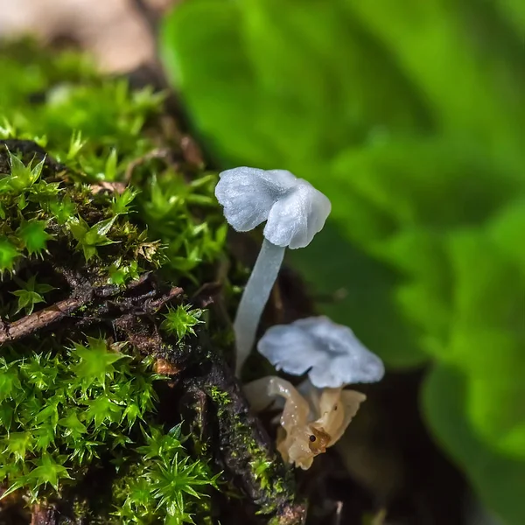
I'd like to know the distance between the mushroom cap @ (320, 353) and the small white mushroom @ (280, 232). I need it in cm.
1 centimeter

Please report the distance between the lens and the translucent fungal tissue @ (305, 416). I need it in cm.
6 centimeters

